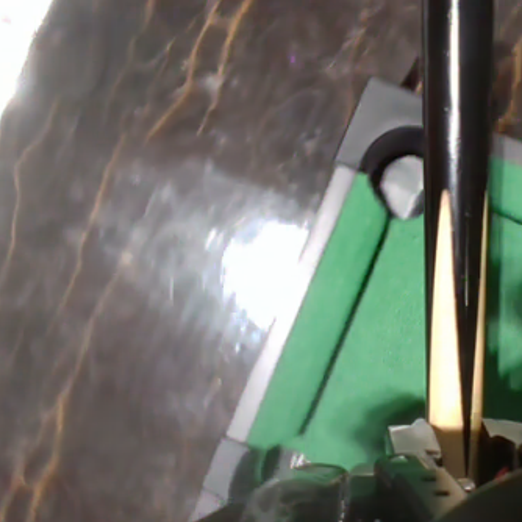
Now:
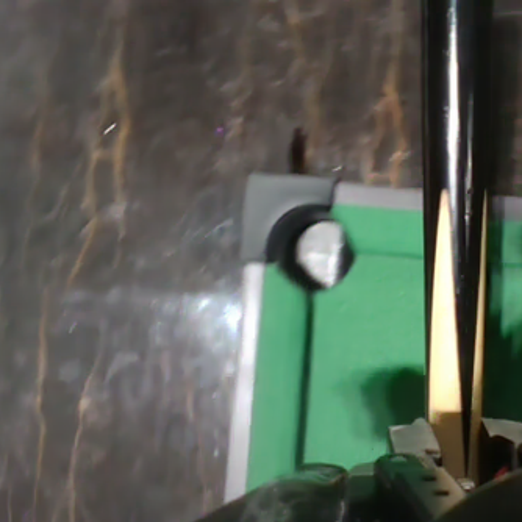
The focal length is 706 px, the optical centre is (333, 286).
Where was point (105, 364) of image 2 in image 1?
[156, 226]
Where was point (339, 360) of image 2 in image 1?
[395, 289]
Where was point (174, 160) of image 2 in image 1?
[286, 50]
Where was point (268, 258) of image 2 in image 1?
[361, 167]
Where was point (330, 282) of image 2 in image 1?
[405, 216]
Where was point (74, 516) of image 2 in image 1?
[81, 359]
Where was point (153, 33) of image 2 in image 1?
out of view
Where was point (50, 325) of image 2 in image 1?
[116, 171]
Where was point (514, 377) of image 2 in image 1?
out of view
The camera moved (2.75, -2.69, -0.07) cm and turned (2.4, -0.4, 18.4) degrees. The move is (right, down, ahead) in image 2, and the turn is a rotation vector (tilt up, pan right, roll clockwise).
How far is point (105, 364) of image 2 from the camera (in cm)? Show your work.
Match in image 1: (156, 226)
Lens distortion: small
Corrected for the turn = (156, 226) rotated by (-2.4, 0.4, -18.4) degrees = (156, 313)
Shift in x = 156 - 105 = 51 px
Pixels from centre = 156 - 333 = -177 px
Depth = (focal length * move right - pixels from centre * move ahead) / shift = (706 * 2.75 - (-177) * (-0.07)) / 51 = (1941.5 - 12.39) / 51 = 1929.11 / 51 = 37.8 cm
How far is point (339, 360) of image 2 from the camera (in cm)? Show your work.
Match in image 1: (395, 289)
Lens distortion: small
Corrected for the turn = (395, 289) rotated by (-2.4, 0.4, -18.4) degrees = (402, 298)
Shift in x = 402 - 339 = 63 px
Pixels from centre = 402 - 333 = 69 px
Depth = (focal length * move right - pixels from centre * move ahead) / shift = (706 * 2.75 - 69 * (-0.07)) / 63 = (1941.5 - (-4.83)) / 63 = 1946.33 / 63 = 30.9 cm
